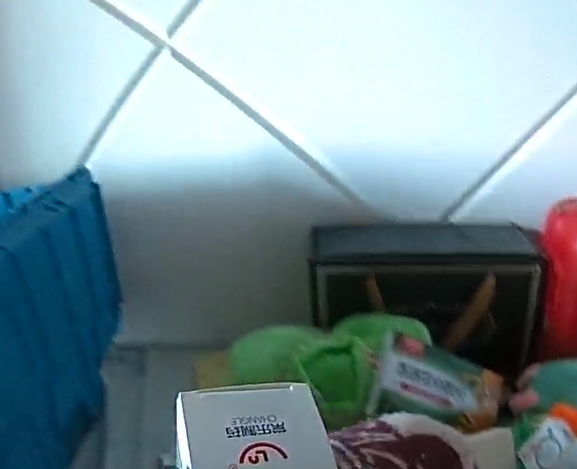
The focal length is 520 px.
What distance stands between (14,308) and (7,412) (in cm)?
8.6

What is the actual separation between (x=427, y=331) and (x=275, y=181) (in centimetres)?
28.2

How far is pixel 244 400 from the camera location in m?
0.129

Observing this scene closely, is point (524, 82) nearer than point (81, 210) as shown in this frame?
No

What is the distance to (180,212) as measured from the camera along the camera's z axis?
713 mm

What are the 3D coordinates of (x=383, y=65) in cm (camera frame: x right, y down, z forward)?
(11.8, -21.6, 62.8)

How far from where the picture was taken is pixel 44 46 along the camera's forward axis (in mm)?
642

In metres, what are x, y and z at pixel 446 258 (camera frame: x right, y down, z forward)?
(0.178, 0.023, 0.574)

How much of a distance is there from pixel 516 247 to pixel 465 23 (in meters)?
0.287

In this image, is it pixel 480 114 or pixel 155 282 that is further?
pixel 155 282

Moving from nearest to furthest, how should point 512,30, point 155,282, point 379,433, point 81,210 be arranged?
1. point 379,433
2. point 81,210
3. point 512,30
4. point 155,282

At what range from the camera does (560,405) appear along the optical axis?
1.426 ft

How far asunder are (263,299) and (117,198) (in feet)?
0.838

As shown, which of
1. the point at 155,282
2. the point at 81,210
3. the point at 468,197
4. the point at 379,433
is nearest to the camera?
the point at 379,433

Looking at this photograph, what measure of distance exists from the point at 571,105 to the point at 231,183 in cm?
47.2

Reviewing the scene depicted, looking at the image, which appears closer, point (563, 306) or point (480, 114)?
point (563, 306)

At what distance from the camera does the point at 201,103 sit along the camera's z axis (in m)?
0.662

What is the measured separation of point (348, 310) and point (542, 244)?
25.7cm

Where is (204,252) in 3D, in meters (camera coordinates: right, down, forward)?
(-0.118, 0.024, 0.731)

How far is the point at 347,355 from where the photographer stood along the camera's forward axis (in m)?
0.518

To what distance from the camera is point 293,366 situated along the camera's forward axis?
507 millimetres

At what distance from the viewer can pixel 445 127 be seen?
647mm

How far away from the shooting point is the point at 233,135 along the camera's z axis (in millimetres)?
674
